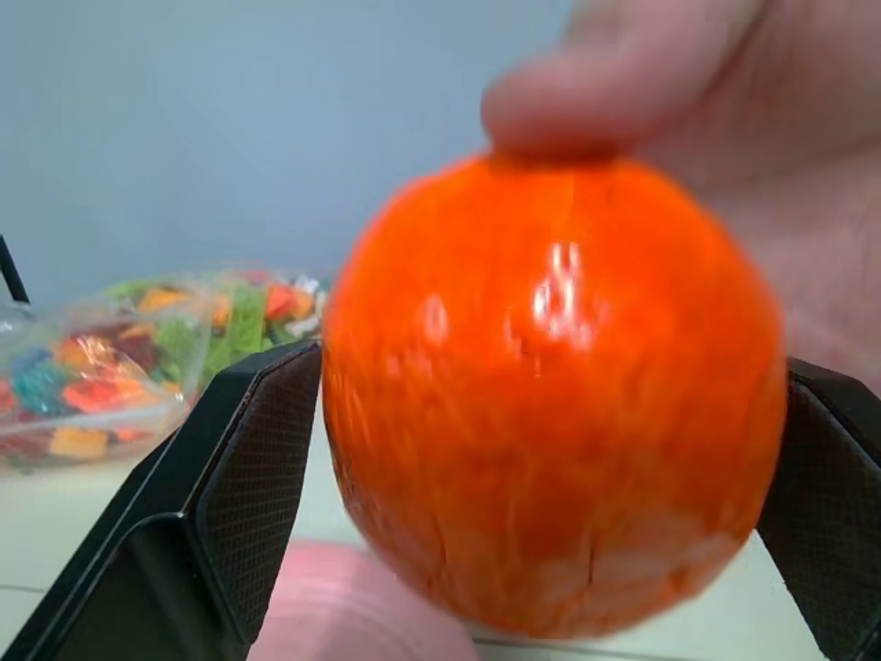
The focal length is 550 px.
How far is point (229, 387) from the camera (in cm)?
7.3
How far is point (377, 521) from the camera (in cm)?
7.5
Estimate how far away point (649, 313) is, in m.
0.06
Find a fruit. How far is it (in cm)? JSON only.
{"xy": [555, 386], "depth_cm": 5.9}
